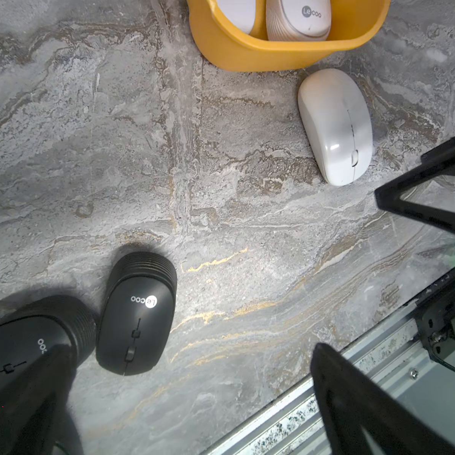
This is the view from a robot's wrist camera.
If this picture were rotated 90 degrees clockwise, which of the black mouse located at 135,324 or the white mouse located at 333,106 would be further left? the black mouse
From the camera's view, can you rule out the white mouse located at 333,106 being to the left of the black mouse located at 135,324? yes
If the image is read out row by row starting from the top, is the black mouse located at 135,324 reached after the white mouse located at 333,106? yes
